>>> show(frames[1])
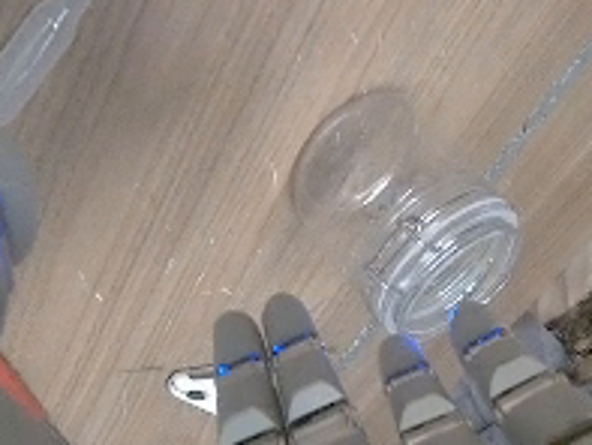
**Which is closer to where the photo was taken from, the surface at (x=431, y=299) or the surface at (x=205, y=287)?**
The surface at (x=431, y=299) sits closer.

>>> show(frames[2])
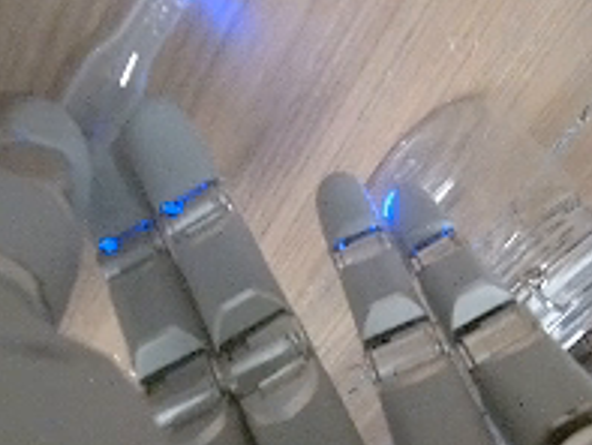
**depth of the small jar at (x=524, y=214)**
Somewhere near 238 millimeters.

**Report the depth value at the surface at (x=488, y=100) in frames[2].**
The depth is 281 millimeters.

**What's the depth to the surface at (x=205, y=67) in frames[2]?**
170 millimeters.

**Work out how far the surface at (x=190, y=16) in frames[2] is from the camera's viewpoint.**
Somewhere near 157 millimeters.

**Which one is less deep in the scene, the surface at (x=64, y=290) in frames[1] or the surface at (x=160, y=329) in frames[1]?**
Should be the surface at (x=64, y=290) in frames[1].

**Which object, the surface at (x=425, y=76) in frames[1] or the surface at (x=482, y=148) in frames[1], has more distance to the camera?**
The more distant is the surface at (x=482, y=148) in frames[1].

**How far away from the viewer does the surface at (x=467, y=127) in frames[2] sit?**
That's 276 millimeters.

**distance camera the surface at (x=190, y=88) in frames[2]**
It's roughly 172 millimeters from the lens.

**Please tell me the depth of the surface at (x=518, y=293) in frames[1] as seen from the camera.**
I'd estimate 643 millimeters.

